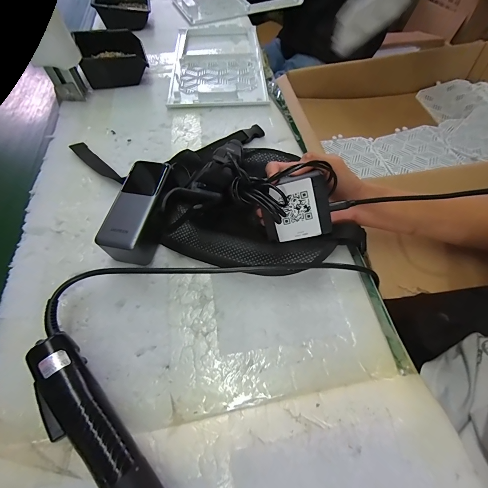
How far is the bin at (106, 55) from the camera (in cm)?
58.9
